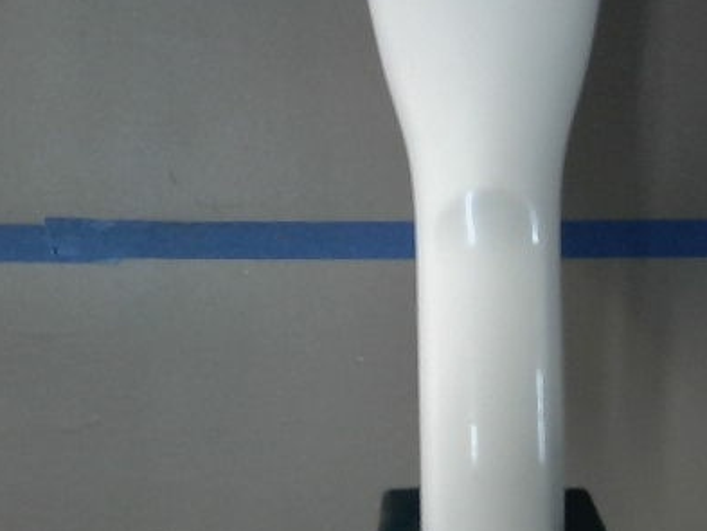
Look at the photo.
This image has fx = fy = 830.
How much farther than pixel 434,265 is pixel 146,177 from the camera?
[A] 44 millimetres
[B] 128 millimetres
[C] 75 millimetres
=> C
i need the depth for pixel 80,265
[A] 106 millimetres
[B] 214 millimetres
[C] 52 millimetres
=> B
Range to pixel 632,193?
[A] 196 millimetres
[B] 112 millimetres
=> A
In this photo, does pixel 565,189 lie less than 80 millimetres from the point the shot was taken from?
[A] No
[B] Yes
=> A
